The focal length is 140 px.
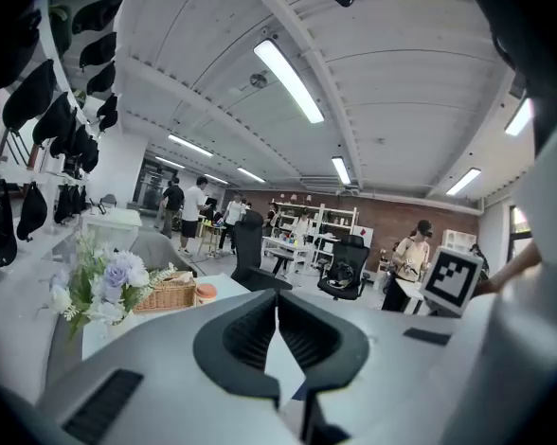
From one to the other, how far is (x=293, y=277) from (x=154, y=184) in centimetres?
598.5

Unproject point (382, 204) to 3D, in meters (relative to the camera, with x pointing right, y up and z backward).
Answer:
(3.202, 0.559, -3.858)

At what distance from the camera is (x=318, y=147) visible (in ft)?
9.568

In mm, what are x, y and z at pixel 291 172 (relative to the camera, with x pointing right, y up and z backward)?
(410, 1584, -4393)

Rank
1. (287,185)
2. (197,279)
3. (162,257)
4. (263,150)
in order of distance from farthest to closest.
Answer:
(287,185)
(263,150)
(162,257)
(197,279)

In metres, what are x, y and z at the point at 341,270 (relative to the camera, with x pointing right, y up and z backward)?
(0.872, -0.665, -1.847)

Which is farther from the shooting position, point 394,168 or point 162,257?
point 394,168

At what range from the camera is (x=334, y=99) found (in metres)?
1.381

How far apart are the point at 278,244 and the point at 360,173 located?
282.0cm

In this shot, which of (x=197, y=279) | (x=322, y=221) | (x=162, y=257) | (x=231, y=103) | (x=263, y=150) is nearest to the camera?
(x=197, y=279)

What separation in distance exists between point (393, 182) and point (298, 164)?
2788mm

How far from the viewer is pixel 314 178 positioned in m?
4.429

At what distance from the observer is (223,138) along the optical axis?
129.72 inches

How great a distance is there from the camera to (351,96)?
140.1cm

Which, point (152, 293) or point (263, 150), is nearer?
point (152, 293)

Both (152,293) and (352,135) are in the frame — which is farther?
(352,135)

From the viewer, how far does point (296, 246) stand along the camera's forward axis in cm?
239.8

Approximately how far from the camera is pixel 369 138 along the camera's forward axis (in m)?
2.117

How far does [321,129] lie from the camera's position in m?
2.298

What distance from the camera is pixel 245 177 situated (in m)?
5.154

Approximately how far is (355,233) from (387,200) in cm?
152.2

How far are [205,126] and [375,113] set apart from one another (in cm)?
345.3

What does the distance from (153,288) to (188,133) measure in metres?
4.313
